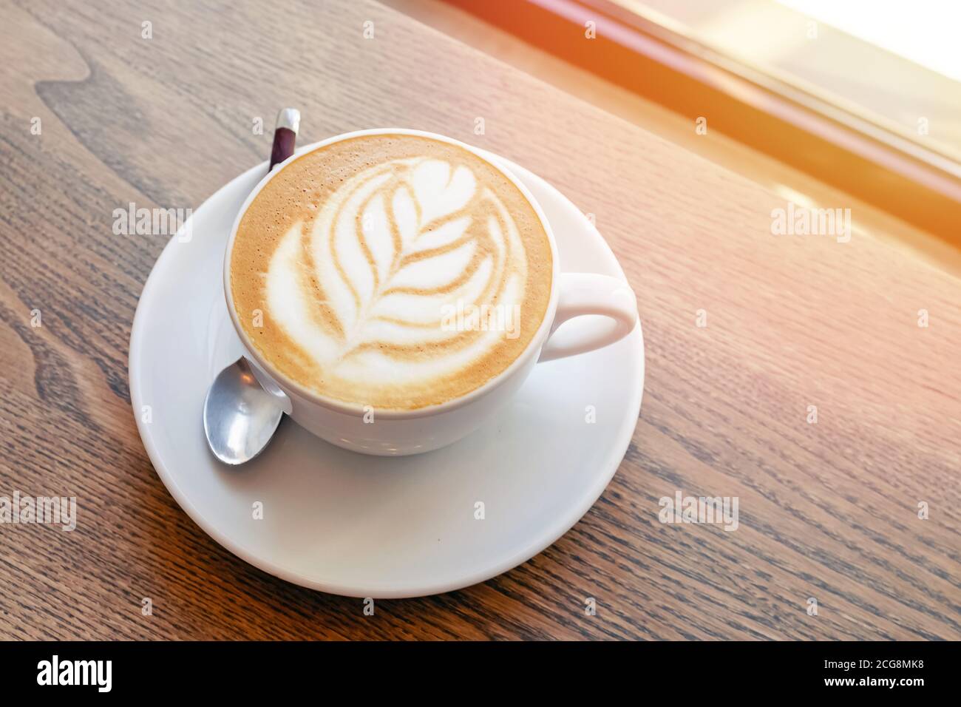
**Tell me if the cup handle at (590, 303) is beyond 510 mm from the camera. True or false?**
false

**What's the distance from my viewpoint to the coffee? A rough figure will do. Use a full sentence.**
From the viewpoint of this photo, the coffee is 360 mm away.

**For this image, determine the depth of the white saucer. A rough figure will do. Use a full sentence.**
The white saucer sits 368 mm from the camera.

**Looking at this photo, what's the depth of the spot at pixel (689, 332)? A rough figure will do. Use a full sentence.**
Measured from the camera, the spot at pixel (689, 332) is 417 mm away.

**Need depth of the metal spoon at (236, 382) from the camera. A rough figure will do. Use a full sentence.**
The image puts the metal spoon at (236, 382) at a depth of 378 mm.

**Compare the depth of the spot at pixel (26, 3) and the spot at pixel (936, 510). Which is farther? Use a full sentence.**
From the camera's viewpoint, the farther of the spot at pixel (26, 3) and the spot at pixel (936, 510) is the spot at pixel (26, 3).

